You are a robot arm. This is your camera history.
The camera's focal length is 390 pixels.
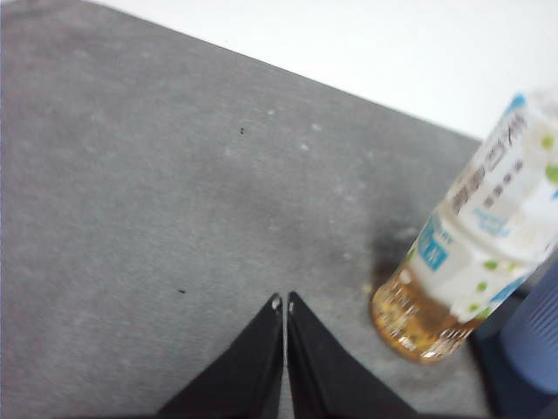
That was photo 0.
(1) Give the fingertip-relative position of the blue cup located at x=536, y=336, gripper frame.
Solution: 17.4 cm to the right, then 10.9 cm down, then 12.4 cm forward.
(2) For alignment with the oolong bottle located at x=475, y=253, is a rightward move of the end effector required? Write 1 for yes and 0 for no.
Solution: 1
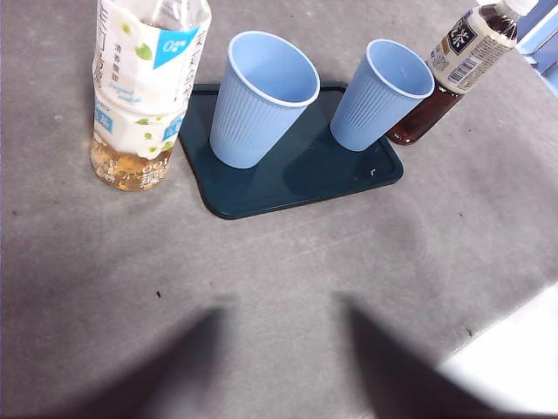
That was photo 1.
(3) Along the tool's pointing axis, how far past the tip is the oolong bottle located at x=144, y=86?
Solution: 14.9 cm.
